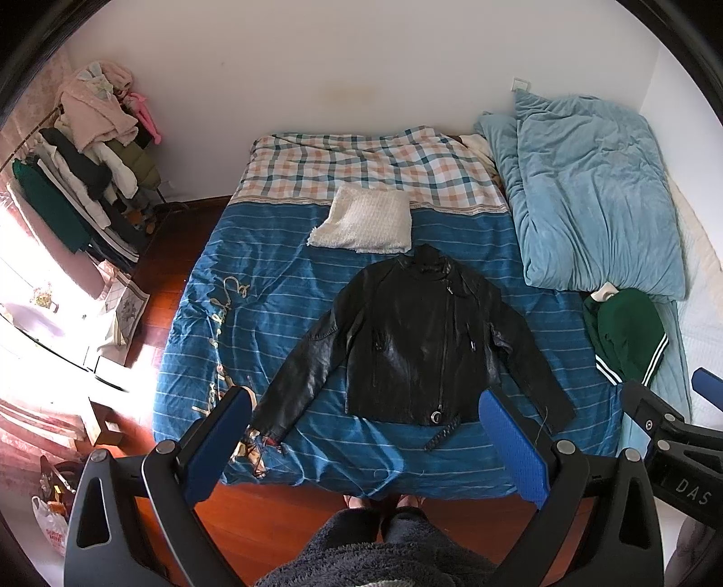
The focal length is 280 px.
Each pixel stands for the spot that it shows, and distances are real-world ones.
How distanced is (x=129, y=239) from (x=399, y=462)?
1750mm

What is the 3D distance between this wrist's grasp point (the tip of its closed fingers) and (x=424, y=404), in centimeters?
73.1

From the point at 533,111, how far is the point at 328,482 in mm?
1884

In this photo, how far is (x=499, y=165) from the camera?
1.172 metres

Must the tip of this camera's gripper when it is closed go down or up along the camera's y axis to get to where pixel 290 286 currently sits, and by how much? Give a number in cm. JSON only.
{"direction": "up", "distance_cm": 11.0}

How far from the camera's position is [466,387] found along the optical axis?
806mm

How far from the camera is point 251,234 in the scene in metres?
1.098

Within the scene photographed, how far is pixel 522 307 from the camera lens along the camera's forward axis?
0.918 meters

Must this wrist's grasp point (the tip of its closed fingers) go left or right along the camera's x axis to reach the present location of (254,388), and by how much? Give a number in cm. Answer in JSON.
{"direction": "left", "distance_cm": 35.5}

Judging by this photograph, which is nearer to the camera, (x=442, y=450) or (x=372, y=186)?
(x=442, y=450)

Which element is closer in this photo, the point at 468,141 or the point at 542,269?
the point at 542,269

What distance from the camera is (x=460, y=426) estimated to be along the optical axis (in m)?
0.750

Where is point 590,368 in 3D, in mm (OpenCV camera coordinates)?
(865, 232, 773)

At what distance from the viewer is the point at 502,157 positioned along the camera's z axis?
3.706 feet

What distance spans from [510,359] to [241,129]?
1.761 metres

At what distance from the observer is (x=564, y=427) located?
68.4cm

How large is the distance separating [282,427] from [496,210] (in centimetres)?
120.9

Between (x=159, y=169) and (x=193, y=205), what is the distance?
449mm

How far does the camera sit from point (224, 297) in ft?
3.134

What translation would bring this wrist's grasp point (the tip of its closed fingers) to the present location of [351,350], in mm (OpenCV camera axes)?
(-38, 101, 744)

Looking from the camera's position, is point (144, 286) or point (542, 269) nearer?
point (542, 269)

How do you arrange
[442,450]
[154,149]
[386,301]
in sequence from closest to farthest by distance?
[442,450] → [386,301] → [154,149]

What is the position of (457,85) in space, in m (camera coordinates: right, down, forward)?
(0.480, -1.129, 1.004)

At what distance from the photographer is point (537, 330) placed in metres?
0.875

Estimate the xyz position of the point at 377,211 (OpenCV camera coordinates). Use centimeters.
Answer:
(5.8, -37.7, 105.0)

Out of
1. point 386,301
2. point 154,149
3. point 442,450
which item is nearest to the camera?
point 442,450

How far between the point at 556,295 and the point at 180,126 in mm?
2186
